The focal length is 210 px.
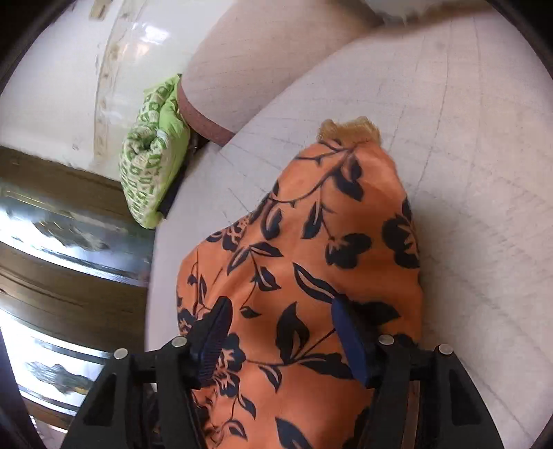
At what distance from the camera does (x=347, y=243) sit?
0.11 meters

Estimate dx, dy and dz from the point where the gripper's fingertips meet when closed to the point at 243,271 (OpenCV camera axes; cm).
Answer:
(-2.7, -1.5, 1.5)

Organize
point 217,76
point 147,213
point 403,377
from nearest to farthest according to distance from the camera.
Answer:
1. point 403,377
2. point 217,76
3. point 147,213

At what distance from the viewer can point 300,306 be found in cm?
11.5

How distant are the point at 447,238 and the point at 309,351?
0.356ft

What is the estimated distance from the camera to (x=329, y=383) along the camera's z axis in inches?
3.46

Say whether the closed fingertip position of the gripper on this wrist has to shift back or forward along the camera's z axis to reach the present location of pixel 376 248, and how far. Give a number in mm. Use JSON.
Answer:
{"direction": "back", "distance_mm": 28}

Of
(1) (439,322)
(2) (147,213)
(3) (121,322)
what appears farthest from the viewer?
(3) (121,322)

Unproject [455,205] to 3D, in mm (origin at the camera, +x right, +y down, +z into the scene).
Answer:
(114, -23, 103)

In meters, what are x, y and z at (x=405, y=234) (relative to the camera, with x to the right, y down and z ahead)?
(0.066, -0.003, 0.099)

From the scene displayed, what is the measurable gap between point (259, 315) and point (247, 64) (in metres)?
0.43

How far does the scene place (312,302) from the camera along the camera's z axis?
112mm

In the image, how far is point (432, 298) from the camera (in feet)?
0.34

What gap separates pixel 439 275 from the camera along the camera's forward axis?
103mm

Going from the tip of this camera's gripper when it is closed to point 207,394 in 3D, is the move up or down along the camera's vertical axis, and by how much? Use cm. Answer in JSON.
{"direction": "down", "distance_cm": 11.0}

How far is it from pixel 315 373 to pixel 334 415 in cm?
2.6

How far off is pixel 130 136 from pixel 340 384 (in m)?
0.58

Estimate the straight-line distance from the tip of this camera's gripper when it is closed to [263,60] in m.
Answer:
0.41

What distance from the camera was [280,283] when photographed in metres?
0.13

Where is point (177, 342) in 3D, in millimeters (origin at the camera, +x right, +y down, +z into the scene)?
(-42, 42, 72)

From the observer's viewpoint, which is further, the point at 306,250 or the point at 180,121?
the point at 180,121

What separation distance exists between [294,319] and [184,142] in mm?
551

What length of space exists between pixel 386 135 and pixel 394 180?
8.4 cm

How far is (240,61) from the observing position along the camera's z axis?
300 mm

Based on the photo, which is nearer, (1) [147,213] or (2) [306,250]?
(2) [306,250]

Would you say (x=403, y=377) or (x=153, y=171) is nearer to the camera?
(x=403, y=377)

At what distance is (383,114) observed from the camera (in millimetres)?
166
